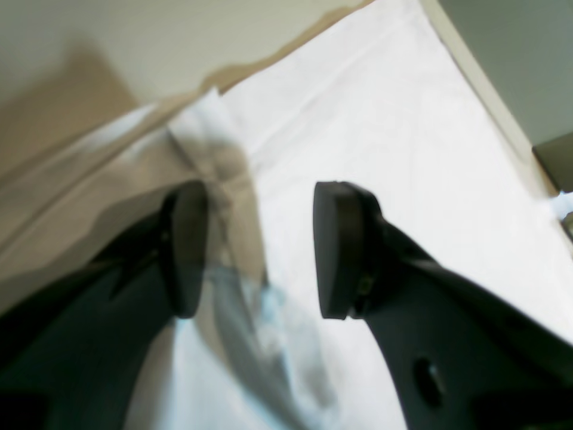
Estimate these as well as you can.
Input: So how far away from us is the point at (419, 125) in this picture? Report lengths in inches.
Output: 10 in.
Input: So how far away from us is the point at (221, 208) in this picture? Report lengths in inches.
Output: 5 in.
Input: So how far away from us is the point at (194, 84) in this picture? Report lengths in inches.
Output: 6 in.
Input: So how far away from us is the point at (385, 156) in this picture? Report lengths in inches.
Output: 9 in.
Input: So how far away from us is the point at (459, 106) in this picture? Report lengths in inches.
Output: 12 in.
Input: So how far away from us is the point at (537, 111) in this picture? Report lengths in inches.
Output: 14 in.
